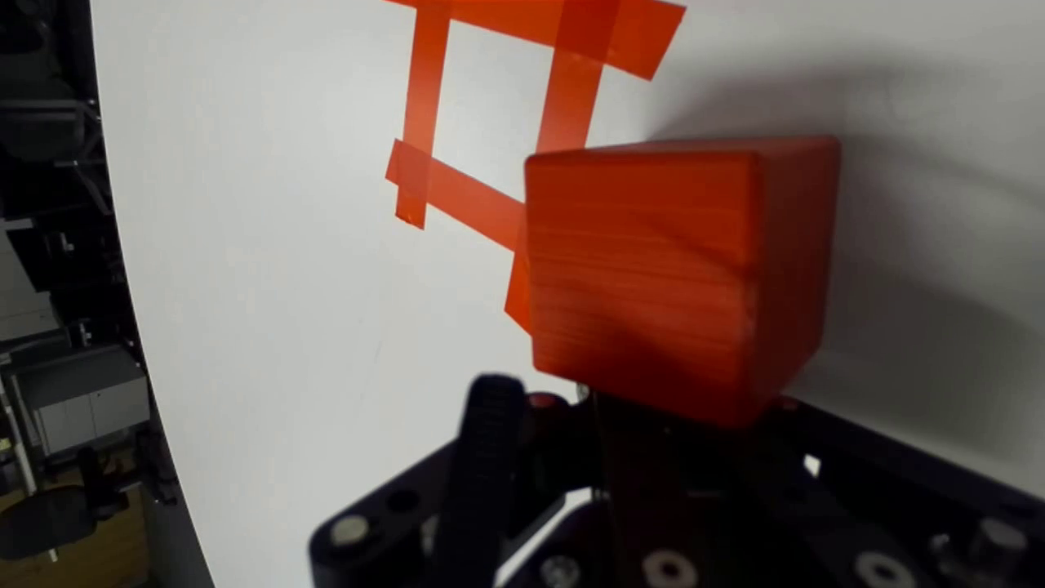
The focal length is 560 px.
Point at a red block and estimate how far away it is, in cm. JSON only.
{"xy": [681, 278], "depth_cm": 10.1}
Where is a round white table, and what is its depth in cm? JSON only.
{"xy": [263, 328], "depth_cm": 36.6}
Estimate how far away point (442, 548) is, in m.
0.079
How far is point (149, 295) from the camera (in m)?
0.531
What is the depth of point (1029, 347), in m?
0.110
